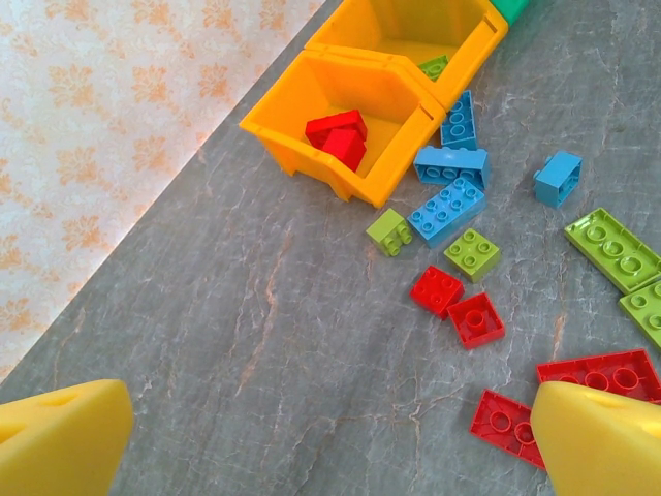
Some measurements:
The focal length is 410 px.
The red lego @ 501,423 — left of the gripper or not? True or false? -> false
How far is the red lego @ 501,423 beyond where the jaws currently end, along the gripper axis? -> 12.4 centimeters
